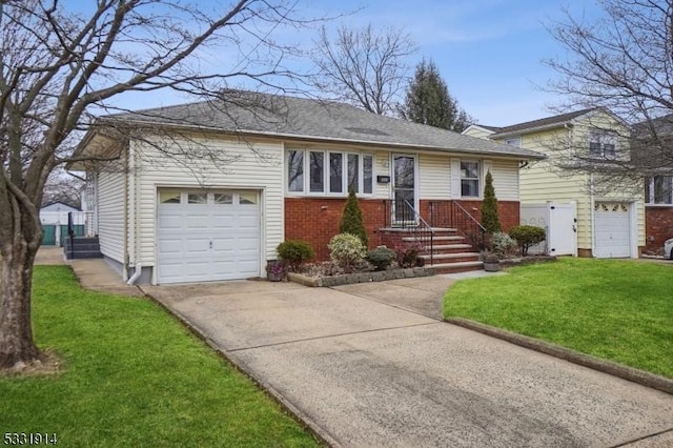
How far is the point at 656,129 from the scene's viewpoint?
9.21m

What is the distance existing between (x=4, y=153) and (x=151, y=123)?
296cm

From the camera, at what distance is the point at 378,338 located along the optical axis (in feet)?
21.9

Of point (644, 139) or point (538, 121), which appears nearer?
point (644, 139)

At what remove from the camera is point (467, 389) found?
4.74 metres

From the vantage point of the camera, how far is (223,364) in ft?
17.9

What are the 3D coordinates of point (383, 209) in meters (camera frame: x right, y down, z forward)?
(1.33, -0.40, 14.38)

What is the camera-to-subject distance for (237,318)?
7.82 meters

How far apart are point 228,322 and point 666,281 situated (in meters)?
8.86

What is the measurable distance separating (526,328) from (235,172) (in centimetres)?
772

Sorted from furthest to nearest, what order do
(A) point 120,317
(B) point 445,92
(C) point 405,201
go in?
1. (B) point 445,92
2. (C) point 405,201
3. (A) point 120,317

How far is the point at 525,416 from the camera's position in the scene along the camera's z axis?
4117 mm

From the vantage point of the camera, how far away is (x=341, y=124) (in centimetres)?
1497

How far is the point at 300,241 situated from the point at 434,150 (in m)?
5.16

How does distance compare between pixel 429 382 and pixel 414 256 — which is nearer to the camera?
pixel 429 382

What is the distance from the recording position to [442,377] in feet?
16.7

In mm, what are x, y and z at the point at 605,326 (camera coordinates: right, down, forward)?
(3561, 1359, 6711)

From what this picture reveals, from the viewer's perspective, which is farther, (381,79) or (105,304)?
(381,79)

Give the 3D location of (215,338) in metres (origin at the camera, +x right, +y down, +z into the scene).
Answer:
(-1.58, 1.48, 6.59)

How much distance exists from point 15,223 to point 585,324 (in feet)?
22.8

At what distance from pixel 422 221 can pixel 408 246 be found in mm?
1406

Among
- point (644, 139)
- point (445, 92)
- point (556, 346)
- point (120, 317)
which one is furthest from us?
point (445, 92)

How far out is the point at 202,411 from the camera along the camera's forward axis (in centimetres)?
407
